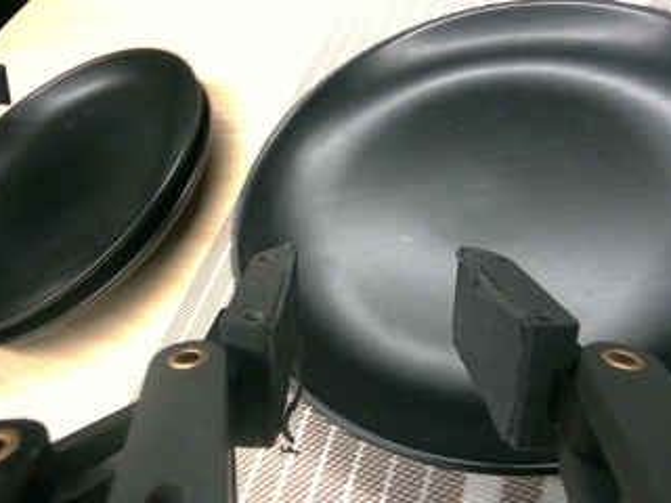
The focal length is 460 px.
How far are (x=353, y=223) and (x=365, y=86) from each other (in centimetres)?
7.7

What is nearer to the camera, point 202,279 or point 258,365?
point 258,365

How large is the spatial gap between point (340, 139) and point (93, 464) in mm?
202

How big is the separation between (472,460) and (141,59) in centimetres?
32.0

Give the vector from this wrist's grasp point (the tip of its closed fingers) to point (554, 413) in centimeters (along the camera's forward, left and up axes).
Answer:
(-4.1, -2.5, -1.9)

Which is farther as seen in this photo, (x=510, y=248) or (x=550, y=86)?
(x=550, y=86)

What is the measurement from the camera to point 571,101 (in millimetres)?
203

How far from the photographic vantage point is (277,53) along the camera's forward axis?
32.3 centimetres

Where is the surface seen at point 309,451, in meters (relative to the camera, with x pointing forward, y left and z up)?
(0.171, 0.010, -0.075)

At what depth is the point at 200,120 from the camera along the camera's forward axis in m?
0.259

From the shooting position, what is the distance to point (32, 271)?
0.855 ft

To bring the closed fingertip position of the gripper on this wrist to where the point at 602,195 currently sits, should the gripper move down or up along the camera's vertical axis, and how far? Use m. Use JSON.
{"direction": "up", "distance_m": 0.029}

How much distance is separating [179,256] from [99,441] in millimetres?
195

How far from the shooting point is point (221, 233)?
0.814 ft

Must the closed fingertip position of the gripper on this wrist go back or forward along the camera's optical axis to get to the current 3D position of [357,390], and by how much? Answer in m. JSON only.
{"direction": "forward", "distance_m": 0.046}

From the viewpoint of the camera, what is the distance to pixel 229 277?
9.07 inches

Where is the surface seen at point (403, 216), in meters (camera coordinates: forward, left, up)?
(0.211, -0.031, 0.016)

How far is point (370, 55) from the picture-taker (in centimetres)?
23.9

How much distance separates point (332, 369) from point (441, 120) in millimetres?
135

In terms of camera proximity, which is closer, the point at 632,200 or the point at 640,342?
the point at 640,342

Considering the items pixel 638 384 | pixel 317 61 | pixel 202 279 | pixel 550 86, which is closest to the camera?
pixel 638 384

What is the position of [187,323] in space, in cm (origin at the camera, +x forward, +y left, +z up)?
(22.4, 7.3, -3.6)

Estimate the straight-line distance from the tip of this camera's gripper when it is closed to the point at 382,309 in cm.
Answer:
7.7

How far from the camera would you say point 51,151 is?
32.2cm

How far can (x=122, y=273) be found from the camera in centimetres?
22.2

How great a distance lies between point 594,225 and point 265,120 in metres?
0.195

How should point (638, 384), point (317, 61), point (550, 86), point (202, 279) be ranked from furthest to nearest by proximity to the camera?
1. point (317, 61)
2. point (202, 279)
3. point (550, 86)
4. point (638, 384)
